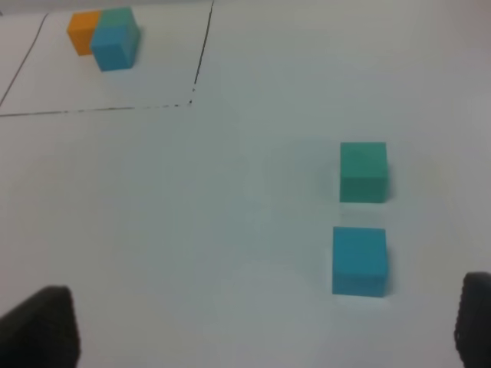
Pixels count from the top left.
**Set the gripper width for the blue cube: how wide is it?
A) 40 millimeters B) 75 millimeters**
A)

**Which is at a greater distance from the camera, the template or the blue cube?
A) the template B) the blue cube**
A)

